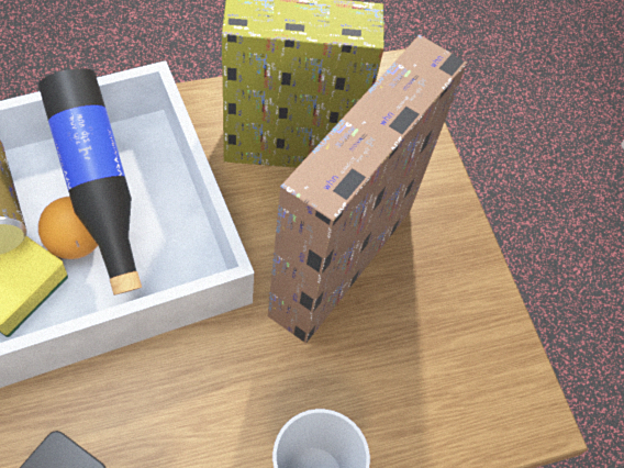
**Question:** Give the depth of the sponge at x=14, y=286 relative to the camera. Tell me briefly.
**Answer:** Depth: 801 mm.

**Question:** Please tell me the depth of the cup at x=321, y=458 as seen from the camera. Tell me briefly.
**Answer:** Its depth is about 777 mm.

**Question:** closer one? the point at x=556, y=62 / the box at x=292, y=71
Tell me briefly.
**Answer:** The box at x=292, y=71, by the look of it.

